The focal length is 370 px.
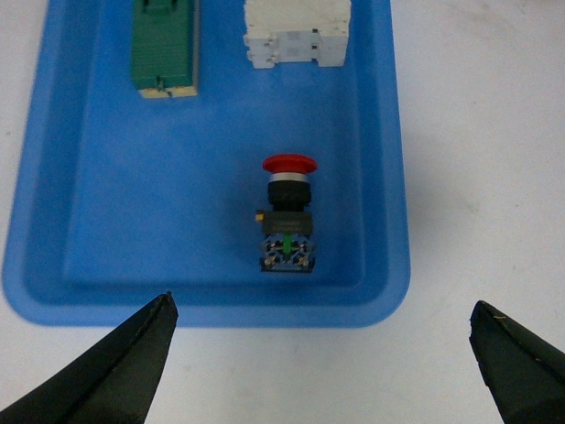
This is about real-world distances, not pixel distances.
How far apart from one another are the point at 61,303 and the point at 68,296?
0.045ft

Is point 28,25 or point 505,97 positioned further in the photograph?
point 28,25

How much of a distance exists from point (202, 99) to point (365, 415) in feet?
0.854

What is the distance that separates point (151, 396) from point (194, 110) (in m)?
0.243

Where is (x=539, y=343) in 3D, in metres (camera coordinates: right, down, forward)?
(0.057, 0.029, 0.080)

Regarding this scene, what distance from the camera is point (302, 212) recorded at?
0.769ft

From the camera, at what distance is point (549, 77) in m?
0.287

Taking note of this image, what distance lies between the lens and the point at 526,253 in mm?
256

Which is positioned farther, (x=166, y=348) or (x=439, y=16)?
(x=439, y=16)

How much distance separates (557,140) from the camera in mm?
275

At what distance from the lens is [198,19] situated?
0.302m

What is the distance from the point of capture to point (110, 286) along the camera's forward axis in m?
0.262

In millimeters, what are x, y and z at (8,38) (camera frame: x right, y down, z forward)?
(-238, -151, 320)

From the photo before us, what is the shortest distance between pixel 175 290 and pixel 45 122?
0.493ft

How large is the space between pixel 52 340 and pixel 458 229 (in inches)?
11.83

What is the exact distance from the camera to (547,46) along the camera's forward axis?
294 millimetres

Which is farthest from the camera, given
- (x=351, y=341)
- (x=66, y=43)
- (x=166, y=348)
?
(x=66, y=43)

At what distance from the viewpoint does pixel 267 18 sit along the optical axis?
0.264 metres

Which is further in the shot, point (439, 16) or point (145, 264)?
point (439, 16)

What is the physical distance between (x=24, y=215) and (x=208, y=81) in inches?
6.49

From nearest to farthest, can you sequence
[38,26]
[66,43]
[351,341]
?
[351,341]
[66,43]
[38,26]

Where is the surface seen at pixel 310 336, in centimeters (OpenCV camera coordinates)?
(1.9, 8.6, 24.9)

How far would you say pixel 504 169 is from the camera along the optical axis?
271mm
